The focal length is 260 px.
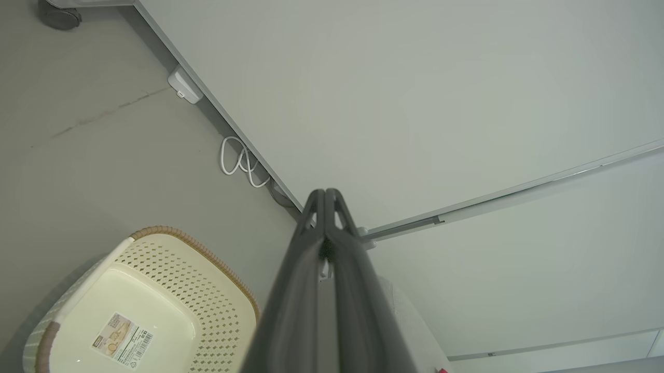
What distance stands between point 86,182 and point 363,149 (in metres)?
0.625

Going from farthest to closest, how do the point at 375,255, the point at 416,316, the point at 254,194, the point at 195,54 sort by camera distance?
the point at 375,255 > the point at 254,194 > the point at 416,316 > the point at 195,54

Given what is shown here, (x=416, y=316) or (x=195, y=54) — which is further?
(x=416, y=316)

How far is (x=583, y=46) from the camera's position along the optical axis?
537mm

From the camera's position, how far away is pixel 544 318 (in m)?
1.152

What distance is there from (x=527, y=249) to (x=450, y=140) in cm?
57.0

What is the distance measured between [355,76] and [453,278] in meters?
0.920

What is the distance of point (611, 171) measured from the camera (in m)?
0.695

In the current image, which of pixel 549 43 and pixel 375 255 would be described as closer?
pixel 549 43

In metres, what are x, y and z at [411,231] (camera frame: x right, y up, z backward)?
(0.291, -0.192, -0.929)

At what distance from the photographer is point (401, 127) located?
0.699 meters

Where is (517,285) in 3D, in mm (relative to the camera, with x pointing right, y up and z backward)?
(774, -446, -1033)

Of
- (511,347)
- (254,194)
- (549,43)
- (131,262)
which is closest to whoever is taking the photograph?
(131,262)

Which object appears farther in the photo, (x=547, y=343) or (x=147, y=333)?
(x=547, y=343)

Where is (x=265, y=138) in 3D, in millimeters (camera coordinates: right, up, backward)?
(-200, 123, -763)

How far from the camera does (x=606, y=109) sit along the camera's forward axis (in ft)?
1.988

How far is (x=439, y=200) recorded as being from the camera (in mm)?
832

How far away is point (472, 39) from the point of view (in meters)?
0.557

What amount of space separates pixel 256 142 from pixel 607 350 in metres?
1.835

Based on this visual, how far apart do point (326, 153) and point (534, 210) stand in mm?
699

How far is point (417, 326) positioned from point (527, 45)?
0.731 m

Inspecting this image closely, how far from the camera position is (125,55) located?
584 millimetres

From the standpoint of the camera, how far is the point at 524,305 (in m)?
1.110
